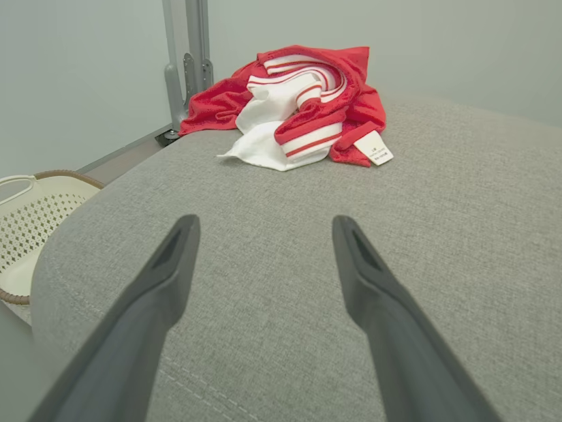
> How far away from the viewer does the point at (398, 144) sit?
13.0 in
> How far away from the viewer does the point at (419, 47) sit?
26.6 in
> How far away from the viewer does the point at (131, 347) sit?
2.6 in
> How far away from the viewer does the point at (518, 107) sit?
26.2 in
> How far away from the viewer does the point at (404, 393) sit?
2.6 in
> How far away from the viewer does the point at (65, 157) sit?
26.7 in
